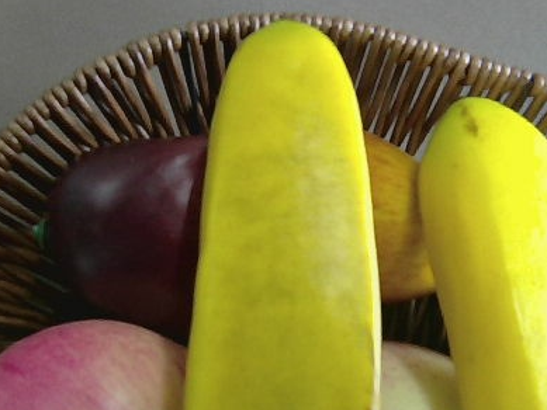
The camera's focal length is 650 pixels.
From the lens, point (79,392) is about 13.5 cm away.
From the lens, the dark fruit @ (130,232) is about 16.4 cm away.
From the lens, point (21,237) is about 19.3 cm away.
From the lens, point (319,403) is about 12.0 cm away.
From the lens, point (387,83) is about 21.2 cm away.
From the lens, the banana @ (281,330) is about 12.4 cm away.
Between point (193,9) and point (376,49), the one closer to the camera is point (376,49).
